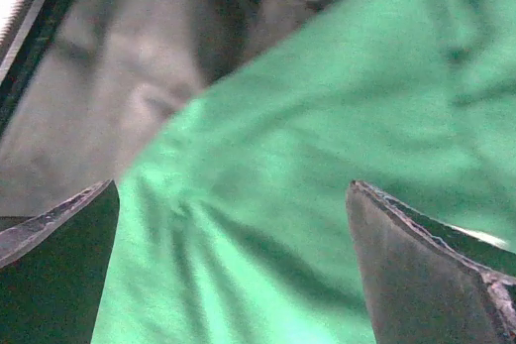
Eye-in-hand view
How far forward is the teal garment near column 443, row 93, measured from the fingertips along where the gripper points (cm)?
Answer:
about 3.4cm
how far is the teal garment off the gripper centerline, left or right (cm)?
Answer:
right 8.0cm
